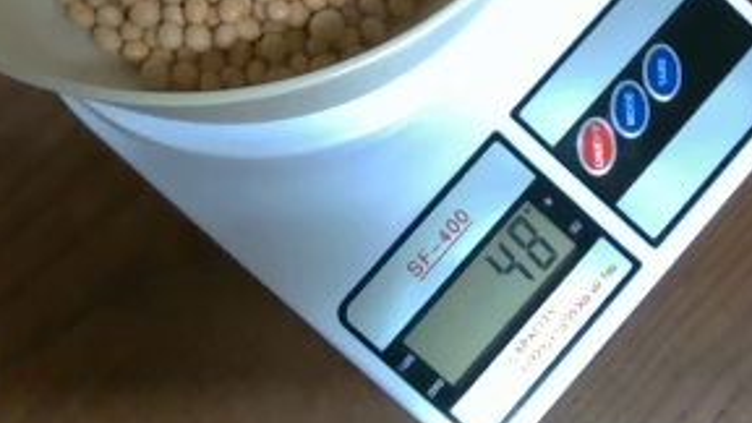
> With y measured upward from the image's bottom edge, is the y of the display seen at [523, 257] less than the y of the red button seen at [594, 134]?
Yes
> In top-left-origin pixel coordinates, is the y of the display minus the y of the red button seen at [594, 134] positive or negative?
Positive
